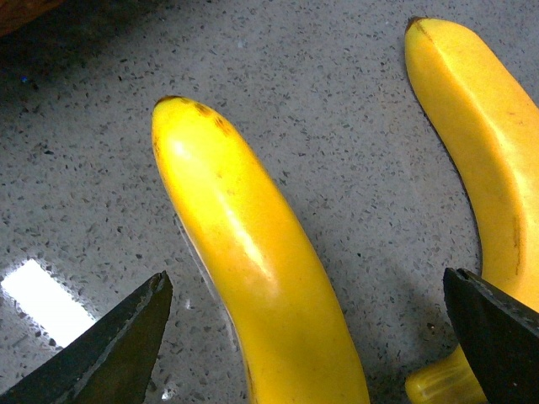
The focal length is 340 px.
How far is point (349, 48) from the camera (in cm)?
19.6
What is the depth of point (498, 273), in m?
0.14
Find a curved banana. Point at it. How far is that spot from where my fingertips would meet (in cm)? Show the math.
Where the fingertips would meet: pixel (296, 281), depth: about 10.0 cm
Curved banana: pixel (249, 240), depth: about 10.9 cm
Ahead = object depth - fingertip depth = 10.9 - 10.0 = 0.9 cm
Right of the fingertips: about -1.4 cm
Down from the fingertips: about -1.1 cm
Distance = sqrt(ahead^2 + right^2 + down^2) = sqrt(0.9^2 + (-1.4)^2 + (-1.1)^2) = 2.0 cm
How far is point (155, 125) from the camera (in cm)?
12.5
